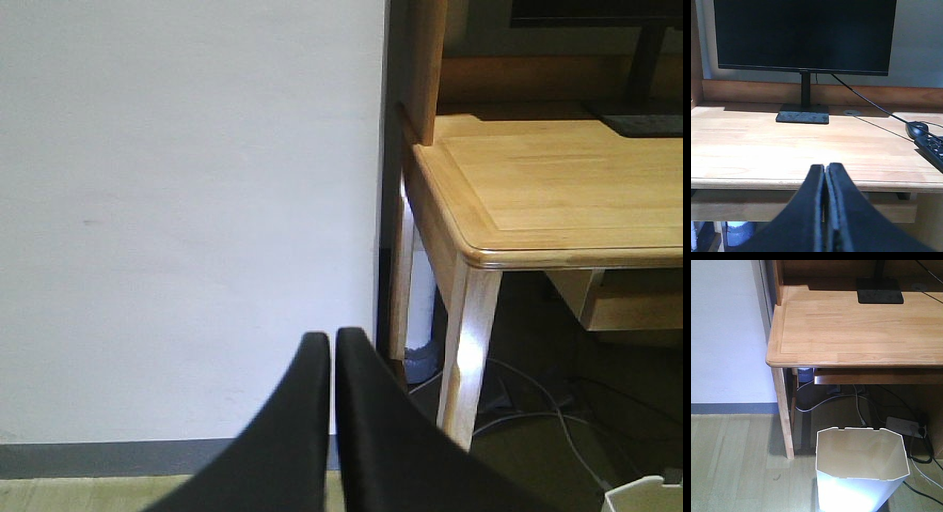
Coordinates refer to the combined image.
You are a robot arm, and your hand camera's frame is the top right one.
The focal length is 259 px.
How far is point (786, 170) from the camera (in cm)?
56.4
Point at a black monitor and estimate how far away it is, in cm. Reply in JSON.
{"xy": [805, 34], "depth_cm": 78.1}
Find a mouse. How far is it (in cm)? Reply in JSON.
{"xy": [916, 130], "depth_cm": 75.2}
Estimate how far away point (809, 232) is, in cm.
6.5
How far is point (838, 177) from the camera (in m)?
0.10
